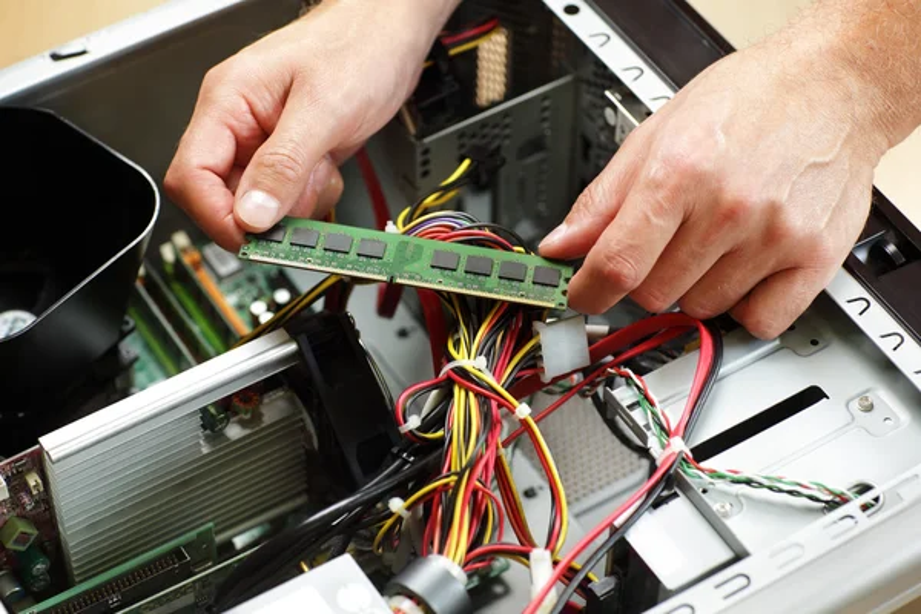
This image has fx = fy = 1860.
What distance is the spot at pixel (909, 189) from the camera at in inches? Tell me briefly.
The spot at pixel (909, 189) sits about 39.0 inches away.
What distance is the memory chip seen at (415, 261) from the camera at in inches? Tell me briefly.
The memory chip seen at (415, 261) sits about 29.9 inches away.
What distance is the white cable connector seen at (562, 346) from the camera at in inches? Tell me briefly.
The white cable connector seen at (562, 346) sits about 29.9 inches away.
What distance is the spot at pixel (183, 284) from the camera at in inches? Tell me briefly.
The spot at pixel (183, 284) sits about 36.9 inches away.
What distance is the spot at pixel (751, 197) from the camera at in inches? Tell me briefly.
The spot at pixel (751, 197) sits about 30.0 inches away.
